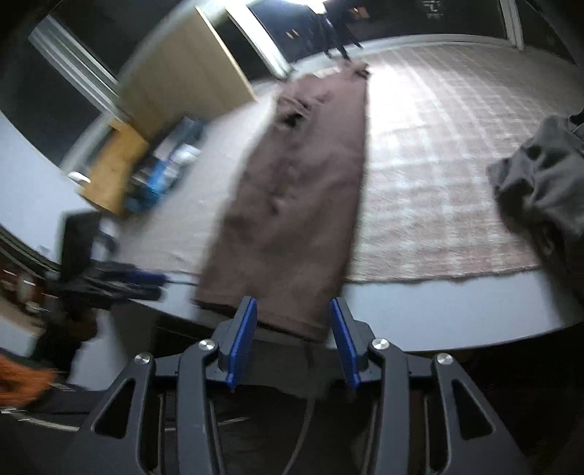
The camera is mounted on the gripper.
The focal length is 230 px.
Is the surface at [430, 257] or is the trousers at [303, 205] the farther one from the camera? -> trousers at [303, 205]
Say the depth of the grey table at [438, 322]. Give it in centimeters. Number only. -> 15.8
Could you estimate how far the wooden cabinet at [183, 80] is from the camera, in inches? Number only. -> 22.0
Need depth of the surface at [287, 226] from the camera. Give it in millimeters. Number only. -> 269
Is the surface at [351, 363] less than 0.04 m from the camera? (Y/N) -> N
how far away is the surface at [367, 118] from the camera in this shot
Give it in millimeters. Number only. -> 322
